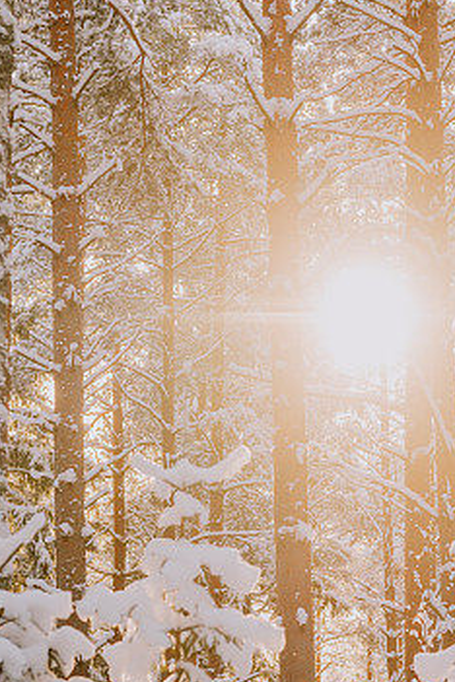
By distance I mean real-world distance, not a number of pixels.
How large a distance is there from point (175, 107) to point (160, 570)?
9905mm

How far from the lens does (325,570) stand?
16.4 m

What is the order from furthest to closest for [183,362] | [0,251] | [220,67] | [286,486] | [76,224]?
[183,362], [220,67], [76,224], [286,486], [0,251]

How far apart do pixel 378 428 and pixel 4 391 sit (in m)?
11.2

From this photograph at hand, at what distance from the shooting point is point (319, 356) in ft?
39.1

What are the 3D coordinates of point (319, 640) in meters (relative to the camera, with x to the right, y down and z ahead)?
(1.85, 5.93, 18.83)

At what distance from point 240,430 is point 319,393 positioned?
713 centimetres

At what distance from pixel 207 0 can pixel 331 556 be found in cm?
919

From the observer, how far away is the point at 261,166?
15.0 meters

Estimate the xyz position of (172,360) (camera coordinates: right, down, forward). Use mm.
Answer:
(-853, 302, 15132)

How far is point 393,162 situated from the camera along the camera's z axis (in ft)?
38.4

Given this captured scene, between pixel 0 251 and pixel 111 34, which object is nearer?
pixel 0 251

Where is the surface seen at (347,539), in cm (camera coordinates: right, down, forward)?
(273, 449, 2147)

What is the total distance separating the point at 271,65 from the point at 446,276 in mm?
2425

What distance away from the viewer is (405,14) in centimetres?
1037

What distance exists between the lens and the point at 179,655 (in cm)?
486

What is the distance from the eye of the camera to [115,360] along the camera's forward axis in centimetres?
1465

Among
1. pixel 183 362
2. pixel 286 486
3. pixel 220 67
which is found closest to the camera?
pixel 286 486

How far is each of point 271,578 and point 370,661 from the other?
1392 centimetres

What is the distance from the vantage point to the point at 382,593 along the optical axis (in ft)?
63.7

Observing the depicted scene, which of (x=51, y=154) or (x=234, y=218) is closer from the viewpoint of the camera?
(x=51, y=154)

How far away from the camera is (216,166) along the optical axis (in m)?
13.8
